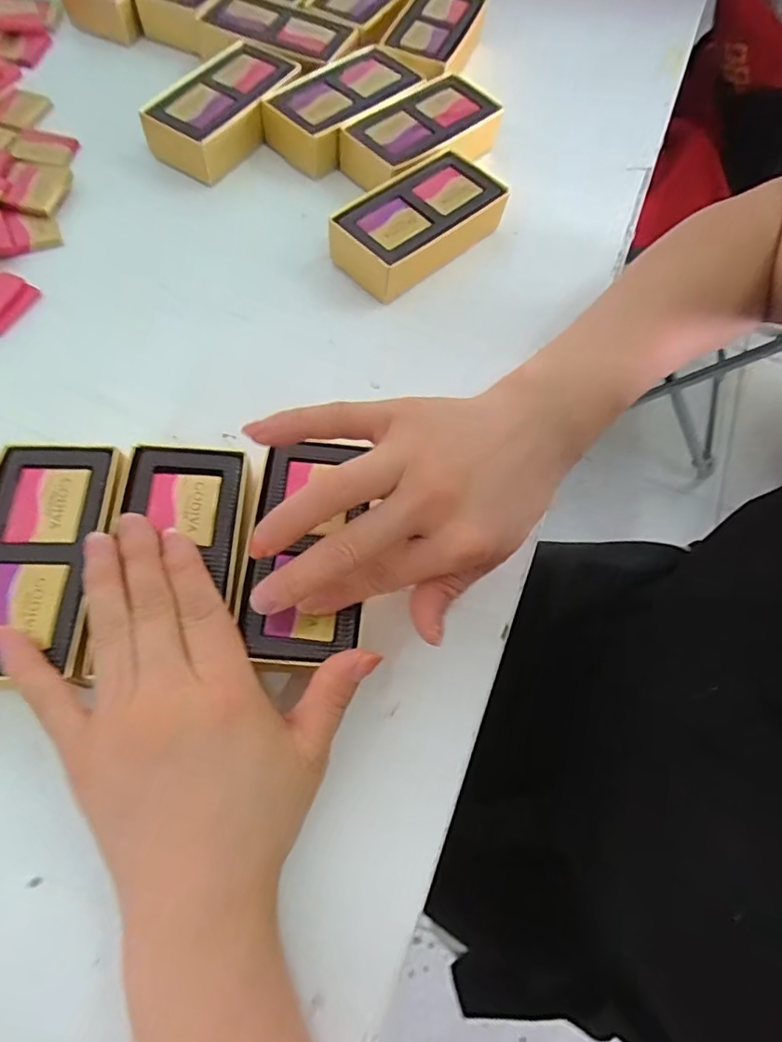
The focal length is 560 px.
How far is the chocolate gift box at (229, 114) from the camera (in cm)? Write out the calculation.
Opposite edges: (161, 162), (284, 57)
Real size ≈ 11.8 cm
Apparent size = √((284 − 161)² + (162 − 57)²) = 162 px
Distance from the camera = focal length × real size ÷ apparent size = 560 × 11.8 ÷ 162 = 40.8 cm
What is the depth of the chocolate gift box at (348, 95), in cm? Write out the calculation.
Opposite edges: (382, 50), (279, 155)
Real size ≈ 11.1 cm
Apparent size = √((382 − 279)² + (155 − 50)²) = 147 px
Distance from the camera = focal length × real size ÷ apparent size = 560 × 11.1 ÷ 147 = 42.3 cm
